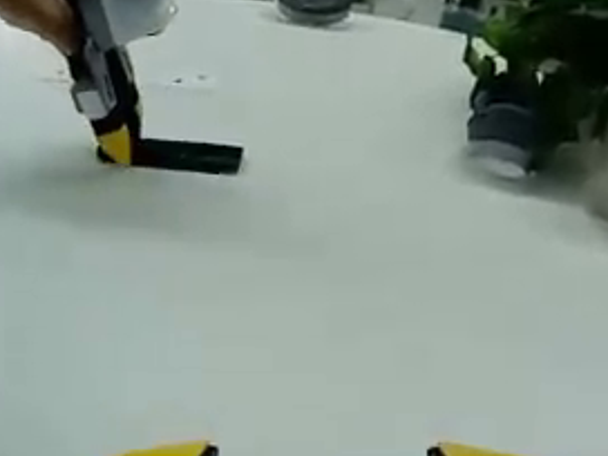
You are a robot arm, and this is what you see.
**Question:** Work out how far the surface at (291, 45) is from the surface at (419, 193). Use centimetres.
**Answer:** roughly 46.5 centimetres

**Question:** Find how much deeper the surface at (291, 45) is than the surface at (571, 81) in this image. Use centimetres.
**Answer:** roughly 33.0 centimetres

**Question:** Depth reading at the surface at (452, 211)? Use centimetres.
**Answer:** roughly 45.4 centimetres

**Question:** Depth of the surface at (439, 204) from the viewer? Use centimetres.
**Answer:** roughly 46.2 centimetres

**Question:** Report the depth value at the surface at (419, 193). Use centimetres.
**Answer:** roughly 47.1 centimetres

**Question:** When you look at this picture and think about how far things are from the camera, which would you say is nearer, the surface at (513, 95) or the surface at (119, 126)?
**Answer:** the surface at (119, 126)

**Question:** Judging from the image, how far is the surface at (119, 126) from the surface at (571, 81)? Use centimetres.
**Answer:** roughly 49.6 centimetres

